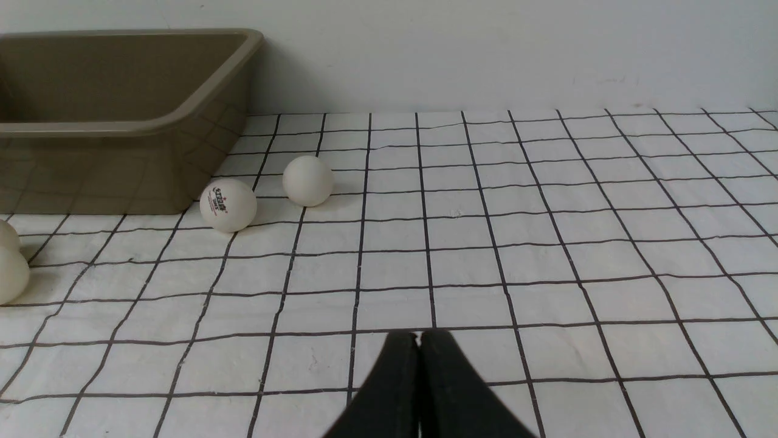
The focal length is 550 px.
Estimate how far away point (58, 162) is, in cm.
40.3
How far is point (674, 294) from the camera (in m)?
0.34
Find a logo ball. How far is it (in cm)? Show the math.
Location: (228, 204)
Opposite edges: (222, 231), (234, 179)
Apparent size = sqrt((234 - 222)^2 + (231 - 179)^2) = 53 px
Physical size ≈ 4.0 cm
Depth = focal length * physical size / apparent size = 550 * 4.0 / 53 = 41.5 cm
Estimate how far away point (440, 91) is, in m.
0.57
